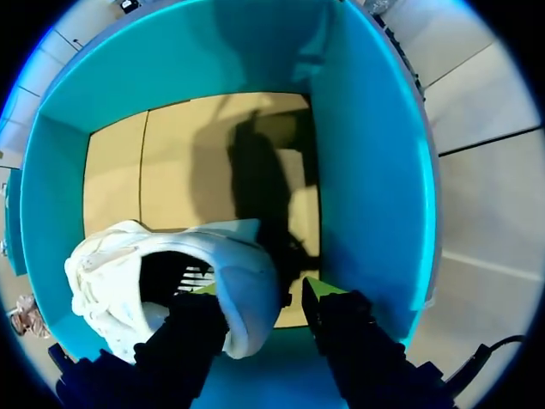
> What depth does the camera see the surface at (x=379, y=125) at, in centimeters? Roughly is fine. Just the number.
8
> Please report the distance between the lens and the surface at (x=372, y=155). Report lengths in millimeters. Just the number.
89
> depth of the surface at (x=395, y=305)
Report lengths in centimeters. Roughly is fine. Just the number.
7
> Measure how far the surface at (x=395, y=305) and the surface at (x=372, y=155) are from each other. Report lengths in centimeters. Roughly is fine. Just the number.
8
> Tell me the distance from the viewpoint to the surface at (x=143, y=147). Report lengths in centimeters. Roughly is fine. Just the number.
18
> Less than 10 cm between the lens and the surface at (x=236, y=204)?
No.
